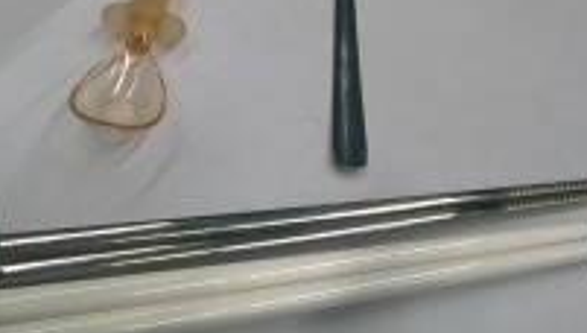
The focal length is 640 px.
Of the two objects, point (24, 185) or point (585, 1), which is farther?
point (585, 1)

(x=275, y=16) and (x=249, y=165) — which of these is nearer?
(x=249, y=165)

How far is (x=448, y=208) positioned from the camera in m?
0.188

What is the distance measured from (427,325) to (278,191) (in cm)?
5.2

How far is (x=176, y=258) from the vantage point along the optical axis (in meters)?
0.159

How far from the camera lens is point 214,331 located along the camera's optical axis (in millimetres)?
154

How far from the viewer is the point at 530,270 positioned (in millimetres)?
182

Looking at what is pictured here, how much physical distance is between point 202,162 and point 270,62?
1.91 inches

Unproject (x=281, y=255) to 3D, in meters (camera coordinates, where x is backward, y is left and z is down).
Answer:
(-0.168, 0.003, 0.023)

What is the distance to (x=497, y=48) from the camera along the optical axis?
9.34 inches

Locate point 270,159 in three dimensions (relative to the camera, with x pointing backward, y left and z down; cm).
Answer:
(-18.7, 0.7, -0.2)

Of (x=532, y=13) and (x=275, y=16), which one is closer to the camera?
(x=275, y=16)

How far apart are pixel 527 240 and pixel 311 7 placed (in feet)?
0.360

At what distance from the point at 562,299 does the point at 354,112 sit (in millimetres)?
77

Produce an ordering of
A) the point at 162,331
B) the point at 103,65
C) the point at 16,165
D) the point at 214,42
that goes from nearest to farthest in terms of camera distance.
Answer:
the point at 162,331 < the point at 16,165 < the point at 103,65 < the point at 214,42

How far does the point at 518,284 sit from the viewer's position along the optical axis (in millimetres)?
178

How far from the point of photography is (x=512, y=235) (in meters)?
0.187

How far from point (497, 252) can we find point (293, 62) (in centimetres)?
8.7

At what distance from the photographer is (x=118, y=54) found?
0.195 metres

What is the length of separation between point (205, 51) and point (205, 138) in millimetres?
38

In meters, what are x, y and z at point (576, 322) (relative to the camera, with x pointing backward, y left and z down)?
(-0.174, -0.072, 0.040)

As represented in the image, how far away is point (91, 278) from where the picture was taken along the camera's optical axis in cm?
14.8

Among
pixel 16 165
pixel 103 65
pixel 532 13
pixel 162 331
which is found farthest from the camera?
pixel 532 13
